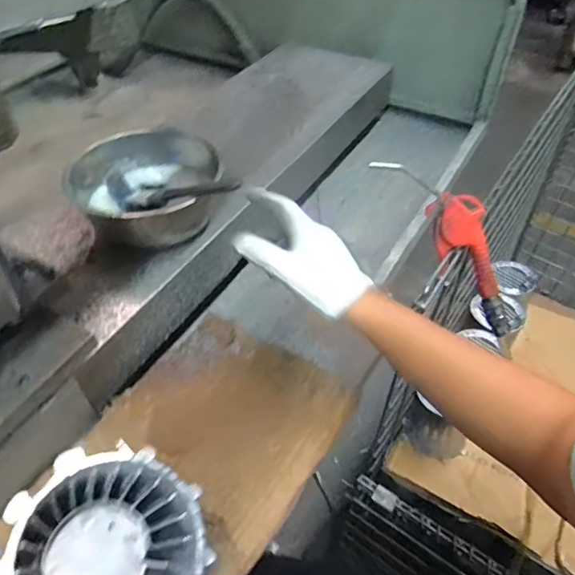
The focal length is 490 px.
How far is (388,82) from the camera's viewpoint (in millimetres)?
1038

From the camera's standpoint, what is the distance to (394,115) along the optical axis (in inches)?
42.37

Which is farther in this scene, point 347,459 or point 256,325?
point 347,459

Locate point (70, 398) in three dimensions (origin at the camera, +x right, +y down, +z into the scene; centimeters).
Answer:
(-20.8, 10.7, 47.0)

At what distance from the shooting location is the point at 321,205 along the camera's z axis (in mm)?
876

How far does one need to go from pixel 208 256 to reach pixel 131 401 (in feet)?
0.67

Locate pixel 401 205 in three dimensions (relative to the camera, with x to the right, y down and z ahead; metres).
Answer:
(0.195, -0.140, 0.844)

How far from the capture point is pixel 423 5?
35.94 inches

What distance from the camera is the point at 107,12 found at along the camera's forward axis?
0.28 m

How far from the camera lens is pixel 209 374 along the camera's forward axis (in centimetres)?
54.3

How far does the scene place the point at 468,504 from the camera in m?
0.71

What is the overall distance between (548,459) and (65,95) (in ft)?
3.79

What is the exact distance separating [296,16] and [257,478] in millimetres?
938

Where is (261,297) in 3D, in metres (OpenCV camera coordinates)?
(-0.032, 0.013, 0.598)

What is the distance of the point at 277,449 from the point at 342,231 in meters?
0.44

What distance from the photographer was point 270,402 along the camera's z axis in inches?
20.10

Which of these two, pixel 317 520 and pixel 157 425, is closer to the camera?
pixel 157 425

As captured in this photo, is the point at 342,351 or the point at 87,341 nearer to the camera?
the point at 87,341

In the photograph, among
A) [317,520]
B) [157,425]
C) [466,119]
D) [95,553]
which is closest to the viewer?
[95,553]

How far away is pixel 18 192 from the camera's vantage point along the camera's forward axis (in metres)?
0.94

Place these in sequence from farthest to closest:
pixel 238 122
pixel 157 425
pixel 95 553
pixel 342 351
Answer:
1. pixel 238 122
2. pixel 342 351
3. pixel 157 425
4. pixel 95 553

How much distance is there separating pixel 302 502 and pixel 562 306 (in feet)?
3.42

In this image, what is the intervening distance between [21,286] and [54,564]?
28.3cm
